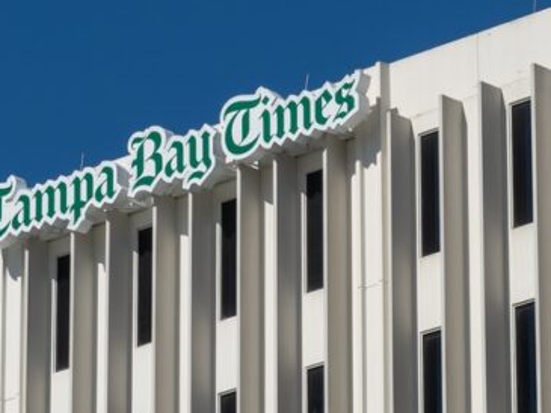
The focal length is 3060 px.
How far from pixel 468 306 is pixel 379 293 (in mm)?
2363

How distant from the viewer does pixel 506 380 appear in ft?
185

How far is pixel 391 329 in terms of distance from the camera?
5843 cm

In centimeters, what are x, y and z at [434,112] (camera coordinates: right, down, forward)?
(306, -182, 5919)

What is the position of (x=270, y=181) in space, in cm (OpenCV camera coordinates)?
(-9, -50, 6179)

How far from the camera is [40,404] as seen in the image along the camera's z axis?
215ft

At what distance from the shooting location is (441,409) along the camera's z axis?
5748 cm

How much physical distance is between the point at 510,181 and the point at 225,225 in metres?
7.68

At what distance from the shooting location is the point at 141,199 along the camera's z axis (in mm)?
63575

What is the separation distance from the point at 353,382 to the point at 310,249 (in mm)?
3138

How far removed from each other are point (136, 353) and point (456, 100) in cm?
965

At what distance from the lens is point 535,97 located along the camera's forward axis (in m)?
56.7

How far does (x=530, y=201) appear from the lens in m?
56.9

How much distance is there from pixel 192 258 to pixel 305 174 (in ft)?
10.2

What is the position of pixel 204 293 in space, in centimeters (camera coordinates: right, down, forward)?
(-144, 177, 6246)

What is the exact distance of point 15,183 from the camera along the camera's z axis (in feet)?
217

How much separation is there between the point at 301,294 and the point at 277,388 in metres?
1.97

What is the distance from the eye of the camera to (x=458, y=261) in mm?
57650
